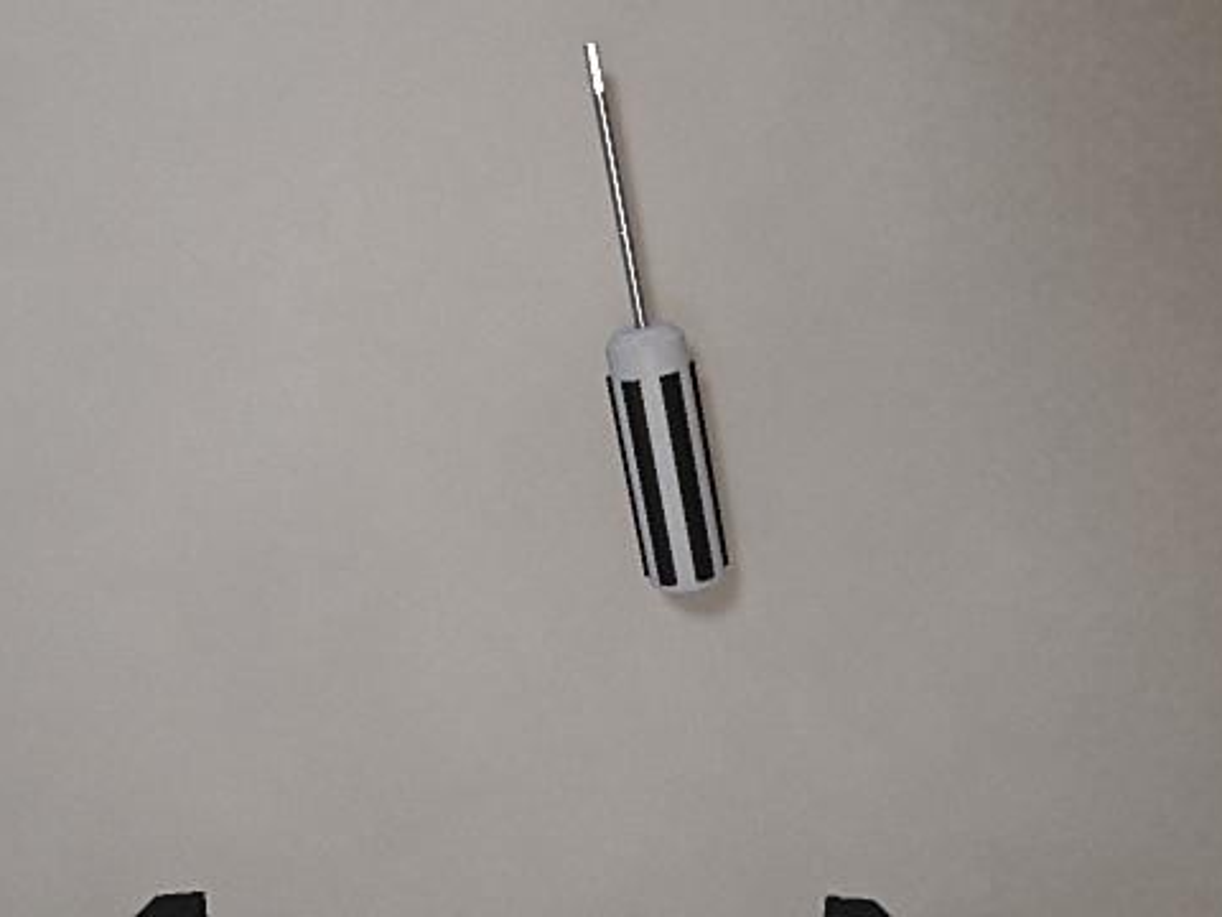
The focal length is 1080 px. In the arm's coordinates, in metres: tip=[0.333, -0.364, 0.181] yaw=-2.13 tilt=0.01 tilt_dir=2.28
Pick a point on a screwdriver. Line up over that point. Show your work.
Screwdriver: at (658, 419)
Spot straight below the gripper: (520, 497)
Offset right in the image ~ 0.030 m
Offset up in the image ~ 0.025 m
Image right, in the arm's axes = (cos(yaw), sin(yaw)) = (cos(-2.13), sin(-2.13)) = (-0.531, -0.848)
Image up, in the arm's axes = (-sin(yaw), cos(yaw)) = (0.848, -0.531)
Move = offset right * image right + offset up * image up = 0.030 * (-0.531, -0.848) + 0.025 * (0.848, -0.531) = (0.005, -0.039) m
Goal = tip + move = (0.333, -0.364) + (0.005, -0.039) = (0.338, -0.403) m
Length of the move = sqrt(0.005**2 + (-0.039)**2) = 0.039 m
Already lined up (within 0.02 m)? 0.039 >= 0.02, so no
